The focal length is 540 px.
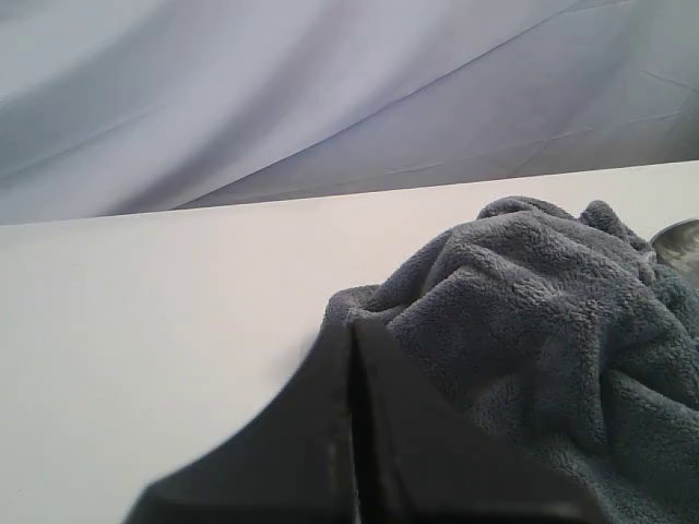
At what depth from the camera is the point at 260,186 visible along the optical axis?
1.137 m

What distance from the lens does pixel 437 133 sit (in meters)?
1.172

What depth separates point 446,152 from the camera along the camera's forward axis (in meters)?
1.197

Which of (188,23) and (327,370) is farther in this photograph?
(188,23)

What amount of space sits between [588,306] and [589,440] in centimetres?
7.6

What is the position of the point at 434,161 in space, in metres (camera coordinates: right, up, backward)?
(0.193, 0.171, -1.200)

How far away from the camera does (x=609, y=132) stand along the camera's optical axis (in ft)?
4.154

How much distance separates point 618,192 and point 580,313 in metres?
0.377

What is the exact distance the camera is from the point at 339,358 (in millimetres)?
95

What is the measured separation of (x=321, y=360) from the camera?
0.094 metres

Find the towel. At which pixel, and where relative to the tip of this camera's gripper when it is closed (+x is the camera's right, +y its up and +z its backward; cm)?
(545, 317), offset (11.2, -1.4, -19.1)

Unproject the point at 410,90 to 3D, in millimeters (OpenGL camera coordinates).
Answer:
(129, 305, -1111)

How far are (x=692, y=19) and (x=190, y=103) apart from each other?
1.068m

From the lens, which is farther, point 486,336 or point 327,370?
point 486,336

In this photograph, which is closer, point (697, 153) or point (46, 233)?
point (46, 233)

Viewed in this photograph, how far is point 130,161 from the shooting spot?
105.4cm

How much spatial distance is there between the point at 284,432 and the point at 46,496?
0.336m

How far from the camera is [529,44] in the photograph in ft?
3.680
